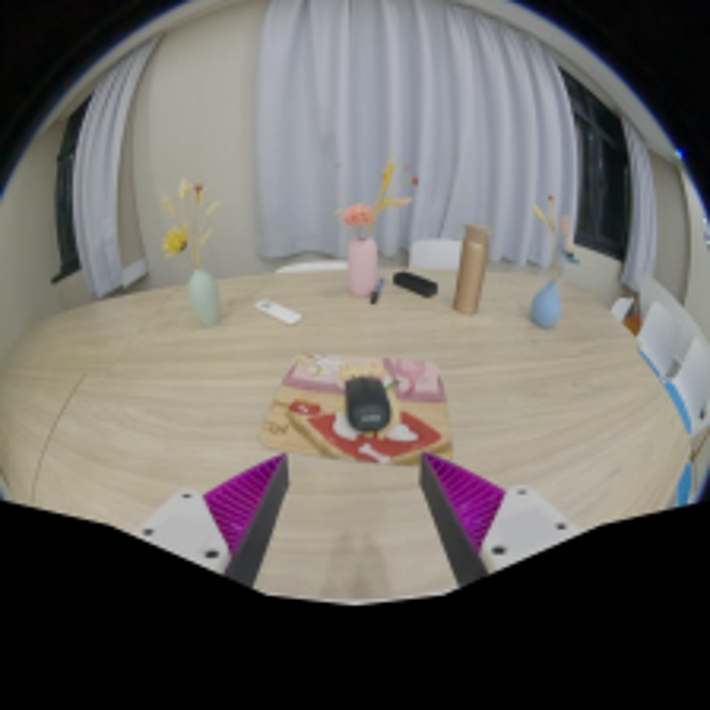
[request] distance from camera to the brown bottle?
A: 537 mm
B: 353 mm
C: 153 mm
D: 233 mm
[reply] A
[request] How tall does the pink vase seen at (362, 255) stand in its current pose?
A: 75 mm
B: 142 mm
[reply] B
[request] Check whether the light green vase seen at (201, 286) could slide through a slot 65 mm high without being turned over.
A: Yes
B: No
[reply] B
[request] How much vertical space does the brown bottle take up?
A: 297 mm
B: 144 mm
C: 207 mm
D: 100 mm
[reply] C
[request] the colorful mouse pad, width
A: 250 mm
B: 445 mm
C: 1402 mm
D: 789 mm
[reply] A
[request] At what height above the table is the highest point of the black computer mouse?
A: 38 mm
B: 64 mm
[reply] A
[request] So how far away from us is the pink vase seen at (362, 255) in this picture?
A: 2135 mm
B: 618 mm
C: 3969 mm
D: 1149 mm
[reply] B
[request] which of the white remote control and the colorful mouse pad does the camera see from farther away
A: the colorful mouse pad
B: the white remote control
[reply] B
